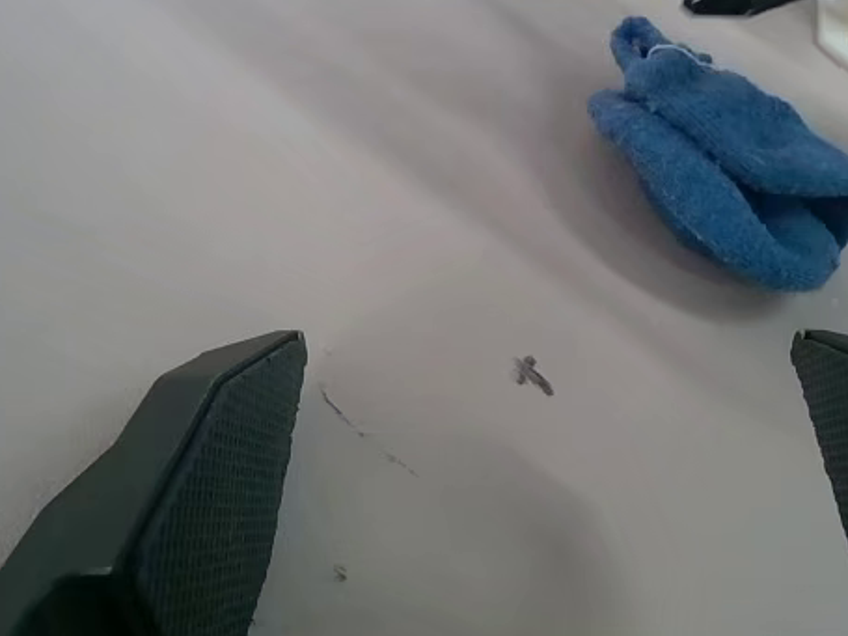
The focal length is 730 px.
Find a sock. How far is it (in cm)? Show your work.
Position in the image: (733, 176)
Edge pixels: (606, 90), (844, 243)
Apparent size = √((844 - 606)² + (243 - 90)²) = 283 px
Actual size ≈ 7.6 cm
Distance from the camera = focal length · actual size / apparent size = 730 · 7.6 / 283 = 19.6 cm
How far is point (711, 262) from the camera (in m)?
0.194
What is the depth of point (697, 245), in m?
0.180
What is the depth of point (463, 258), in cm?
14.8
